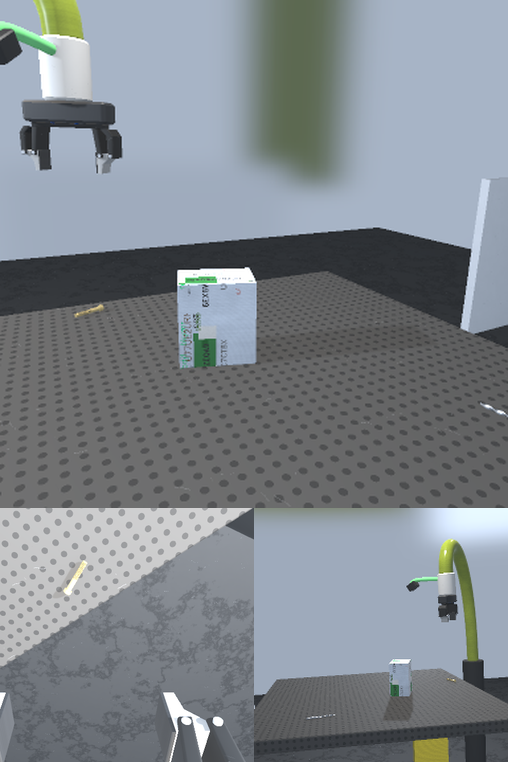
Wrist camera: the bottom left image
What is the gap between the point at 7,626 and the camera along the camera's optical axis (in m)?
0.356

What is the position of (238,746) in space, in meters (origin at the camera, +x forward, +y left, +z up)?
(2.080, -0.747, -0.759)

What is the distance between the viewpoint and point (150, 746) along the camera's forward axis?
6.426 ft

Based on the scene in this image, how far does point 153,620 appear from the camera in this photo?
1448 mm

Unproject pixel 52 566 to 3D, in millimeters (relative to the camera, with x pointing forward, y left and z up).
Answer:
(326, 85, 78)

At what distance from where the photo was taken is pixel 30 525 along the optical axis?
0.984 ft

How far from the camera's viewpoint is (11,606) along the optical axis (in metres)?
0.343

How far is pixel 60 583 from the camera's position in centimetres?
33.8

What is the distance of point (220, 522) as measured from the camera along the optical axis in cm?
33.2

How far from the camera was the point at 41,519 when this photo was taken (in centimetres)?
29.9

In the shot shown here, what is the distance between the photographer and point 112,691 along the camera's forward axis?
1.657 metres
